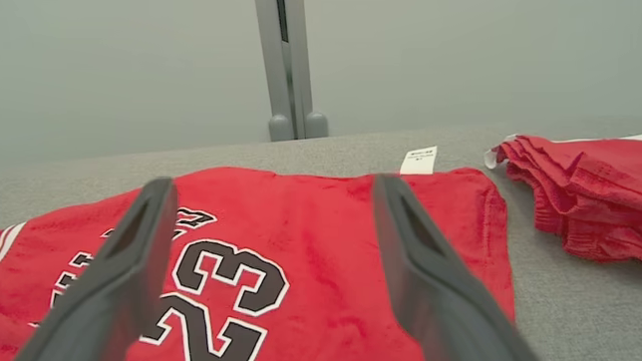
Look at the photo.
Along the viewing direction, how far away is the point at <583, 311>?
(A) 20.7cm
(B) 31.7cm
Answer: (B) 31.7cm
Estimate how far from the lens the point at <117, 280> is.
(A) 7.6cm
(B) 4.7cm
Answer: (A) 7.6cm
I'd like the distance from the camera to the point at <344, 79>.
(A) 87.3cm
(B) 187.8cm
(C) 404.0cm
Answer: (A) 87.3cm
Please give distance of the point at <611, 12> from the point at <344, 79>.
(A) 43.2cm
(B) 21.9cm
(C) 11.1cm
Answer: (A) 43.2cm
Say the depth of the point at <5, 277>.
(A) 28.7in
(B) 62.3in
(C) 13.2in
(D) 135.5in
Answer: (C) 13.2in
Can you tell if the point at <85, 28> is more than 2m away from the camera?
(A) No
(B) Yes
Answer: (A) No
